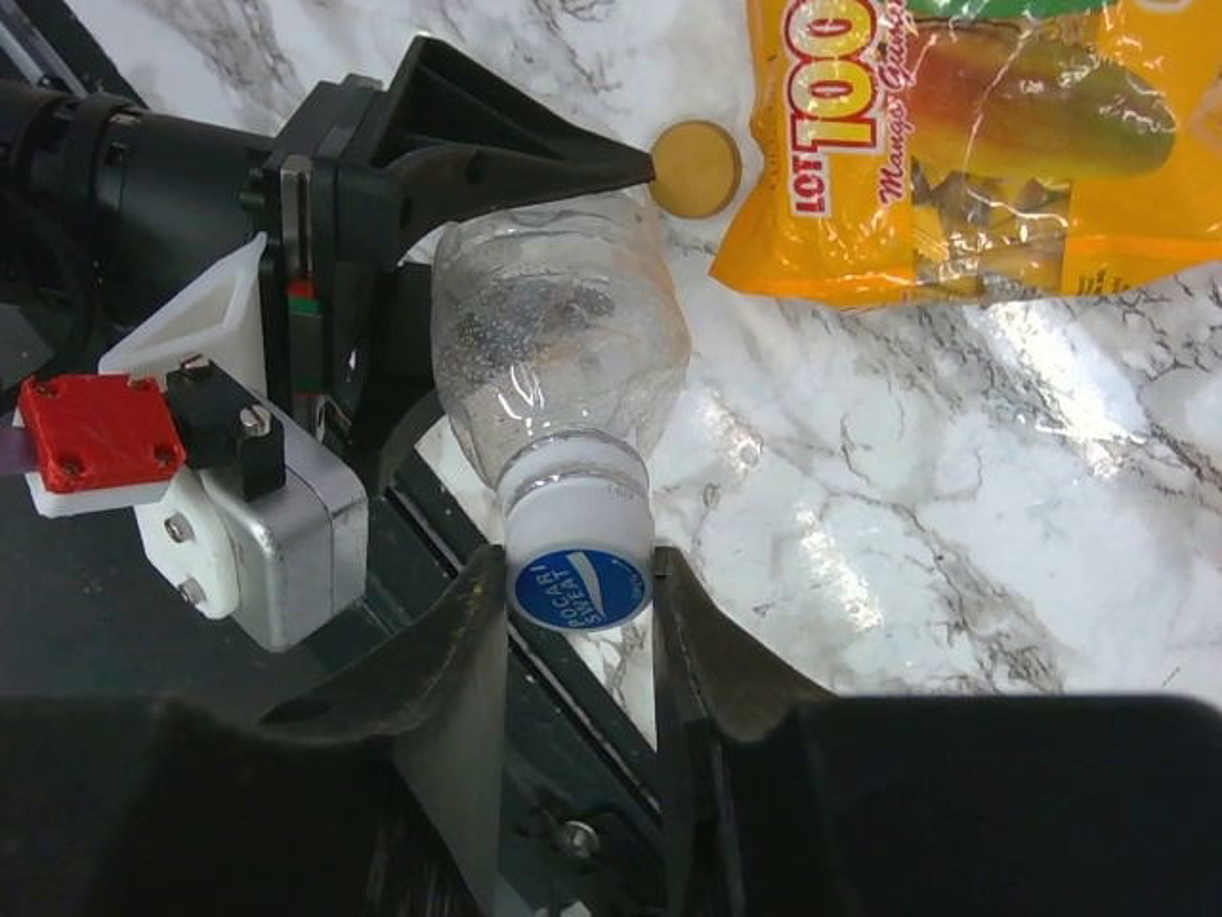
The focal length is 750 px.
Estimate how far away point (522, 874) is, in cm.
50.8
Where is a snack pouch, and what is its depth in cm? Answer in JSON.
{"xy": [990, 151], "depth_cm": 24.0}
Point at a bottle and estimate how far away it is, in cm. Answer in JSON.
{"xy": [562, 344], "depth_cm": 18.3}
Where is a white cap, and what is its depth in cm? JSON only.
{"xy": [575, 488], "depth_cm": 13.9}
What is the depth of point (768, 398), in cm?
35.2
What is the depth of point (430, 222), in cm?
17.8
